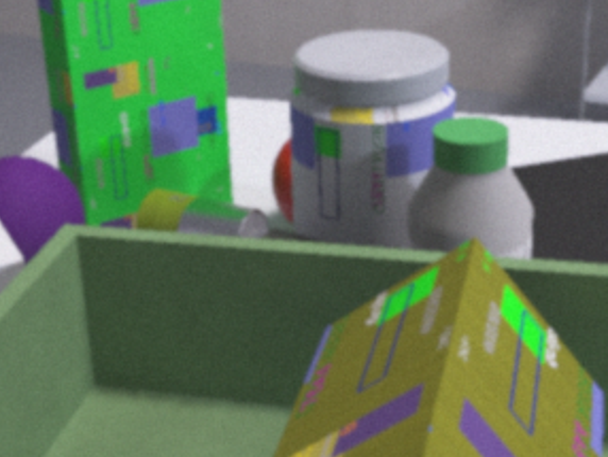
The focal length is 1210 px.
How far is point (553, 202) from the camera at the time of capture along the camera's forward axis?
626 mm

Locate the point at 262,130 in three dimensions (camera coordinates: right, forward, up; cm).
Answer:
(-2.7, 79.7, 6.5)

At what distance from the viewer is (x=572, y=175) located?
0.656m

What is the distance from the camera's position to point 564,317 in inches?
17.95

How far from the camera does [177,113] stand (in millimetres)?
650

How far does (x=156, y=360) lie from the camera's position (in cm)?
50.8

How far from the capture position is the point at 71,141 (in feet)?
2.072

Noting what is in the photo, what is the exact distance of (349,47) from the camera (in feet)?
1.775

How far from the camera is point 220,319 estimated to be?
0.492 meters

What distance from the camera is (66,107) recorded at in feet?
2.046
